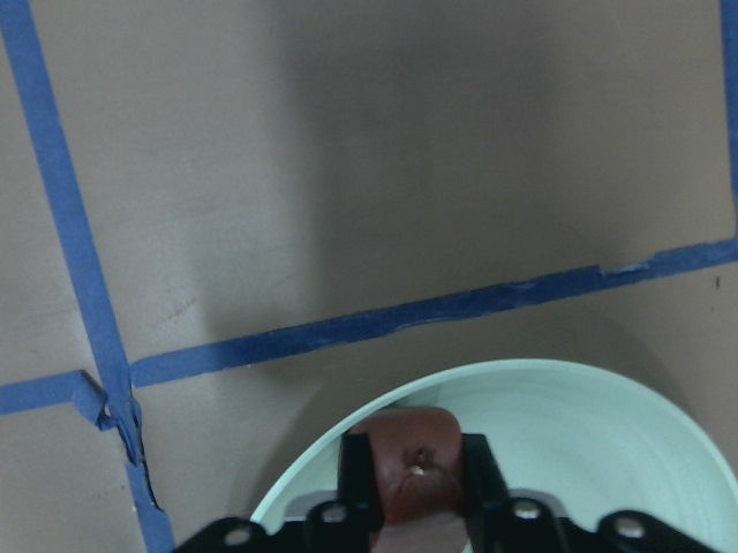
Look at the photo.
Prompt: What is the Euclidean distance between the point at (341, 280) and the point at (700, 467) (cm)?
Response: 14.7 centimetres

Prompt: Range to the point at (700, 467) (cm)?
Response: 19.4 centimetres

Prompt: Guess how far the point at (75, 383) is from the lens. [cm]
Response: 17.6 centimetres

Prompt: Given 30 centimetres, is the point at (676, 218) nearer the camera than that? Yes or no?
Response: yes

Prompt: Guess how far the point at (341, 280) is from the lens. [cm]
Response: 18.5 centimetres

